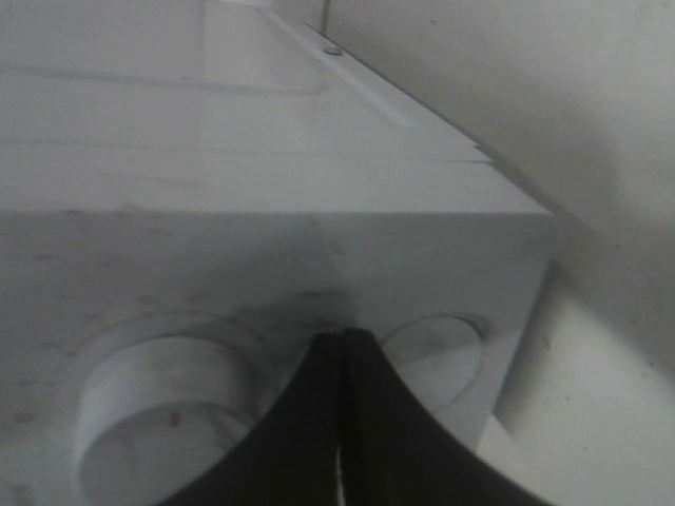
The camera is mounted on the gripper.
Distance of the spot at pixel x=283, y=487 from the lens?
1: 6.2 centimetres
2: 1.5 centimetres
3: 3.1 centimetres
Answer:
1: 6.2 centimetres
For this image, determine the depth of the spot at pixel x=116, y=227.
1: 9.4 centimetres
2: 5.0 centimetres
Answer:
1: 9.4 centimetres
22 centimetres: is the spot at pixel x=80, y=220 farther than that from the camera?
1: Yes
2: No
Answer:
2: No
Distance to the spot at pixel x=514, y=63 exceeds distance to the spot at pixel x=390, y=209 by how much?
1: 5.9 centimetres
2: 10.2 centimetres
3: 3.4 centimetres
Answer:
1: 5.9 centimetres
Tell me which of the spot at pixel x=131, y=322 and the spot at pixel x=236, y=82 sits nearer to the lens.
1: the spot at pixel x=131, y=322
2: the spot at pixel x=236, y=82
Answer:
1: the spot at pixel x=131, y=322
